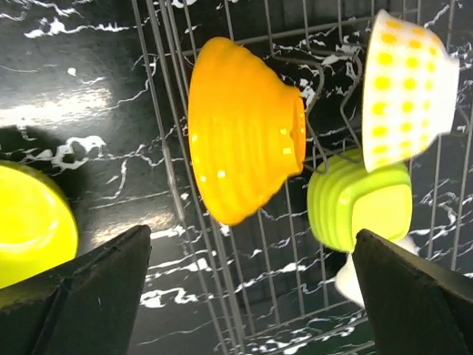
Suppose you trimmed away the right half of the picture. Would most of the lime green bowl seen at (x=350, y=199) remain?
no
Where, right or left, would the yellow bowl seen at (x=18, y=232) be in a left-right mirrored copy of the picture?
right
